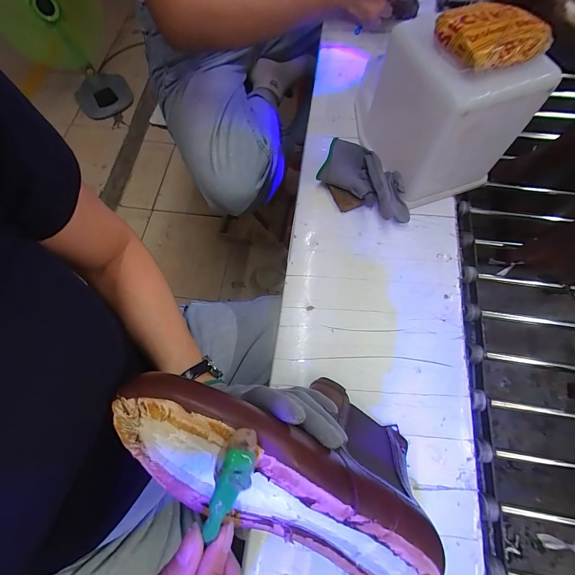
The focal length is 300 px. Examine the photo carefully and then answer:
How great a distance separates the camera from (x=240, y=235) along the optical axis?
1.335 metres

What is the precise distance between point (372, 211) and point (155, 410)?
37.9 cm

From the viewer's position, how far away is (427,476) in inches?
12.60

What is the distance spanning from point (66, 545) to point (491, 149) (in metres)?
0.644

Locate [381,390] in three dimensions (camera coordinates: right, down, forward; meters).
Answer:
(0.111, 0.122, 0.353)

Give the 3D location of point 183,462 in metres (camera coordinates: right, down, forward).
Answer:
(-0.066, 0.111, 0.189)

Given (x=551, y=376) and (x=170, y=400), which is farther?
(x=551, y=376)

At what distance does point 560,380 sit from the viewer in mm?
539

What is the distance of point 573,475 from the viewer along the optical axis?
0.459m

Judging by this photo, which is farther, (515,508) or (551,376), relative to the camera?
(551,376)

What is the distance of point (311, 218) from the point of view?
439mm

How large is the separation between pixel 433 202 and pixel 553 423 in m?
0.435

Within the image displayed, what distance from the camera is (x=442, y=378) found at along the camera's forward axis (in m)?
0.355

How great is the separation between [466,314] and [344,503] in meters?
0.332

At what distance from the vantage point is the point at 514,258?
1.434ft

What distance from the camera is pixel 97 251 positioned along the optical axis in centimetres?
29.3

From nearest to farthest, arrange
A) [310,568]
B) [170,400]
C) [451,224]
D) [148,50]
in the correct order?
[170,400] → [310,568] → [451,224] → [148,50]

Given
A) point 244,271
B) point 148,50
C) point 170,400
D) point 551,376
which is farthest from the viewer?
point 244,271

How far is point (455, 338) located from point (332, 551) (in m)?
0.269

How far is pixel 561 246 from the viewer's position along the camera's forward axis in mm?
401

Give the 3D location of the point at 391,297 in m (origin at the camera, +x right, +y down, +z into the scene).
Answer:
(0.137, 0.013, 0.393)

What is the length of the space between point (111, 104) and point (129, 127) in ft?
0.541
